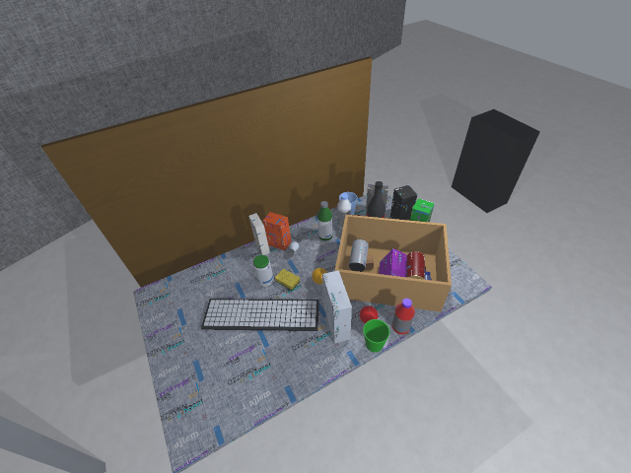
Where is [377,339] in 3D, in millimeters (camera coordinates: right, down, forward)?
(218, 365, 1233)

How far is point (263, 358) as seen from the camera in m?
1.21

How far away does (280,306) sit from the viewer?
133.0 cm

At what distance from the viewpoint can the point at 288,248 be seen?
1.56 meters

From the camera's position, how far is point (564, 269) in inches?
91.46

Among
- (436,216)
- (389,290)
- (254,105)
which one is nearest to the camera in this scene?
(389,290)

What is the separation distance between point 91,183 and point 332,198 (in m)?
1.13

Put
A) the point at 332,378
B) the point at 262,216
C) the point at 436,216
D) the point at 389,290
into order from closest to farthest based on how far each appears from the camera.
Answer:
the point at 332,378 → the point at 389,290 → the point at 262,216 → the point at 436,216

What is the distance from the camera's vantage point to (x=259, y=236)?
4.762ft

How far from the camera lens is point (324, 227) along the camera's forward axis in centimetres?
151.4

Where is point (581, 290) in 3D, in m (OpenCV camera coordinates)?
(1.686, 0.341, 2.207)

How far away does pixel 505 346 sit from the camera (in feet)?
6.49

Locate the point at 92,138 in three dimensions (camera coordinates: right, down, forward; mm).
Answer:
(-748, -329, 1164)

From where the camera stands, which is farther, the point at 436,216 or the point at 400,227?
the point at 436,216

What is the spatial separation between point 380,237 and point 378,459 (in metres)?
1.05

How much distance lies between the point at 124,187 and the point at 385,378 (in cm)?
156.7

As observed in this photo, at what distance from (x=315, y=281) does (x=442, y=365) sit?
3.387 feet

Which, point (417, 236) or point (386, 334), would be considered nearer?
point (386, 334)

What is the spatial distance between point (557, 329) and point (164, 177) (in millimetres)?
2256

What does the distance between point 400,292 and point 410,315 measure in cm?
11.5

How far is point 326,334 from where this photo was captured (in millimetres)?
1260

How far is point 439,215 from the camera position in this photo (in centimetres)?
273.9
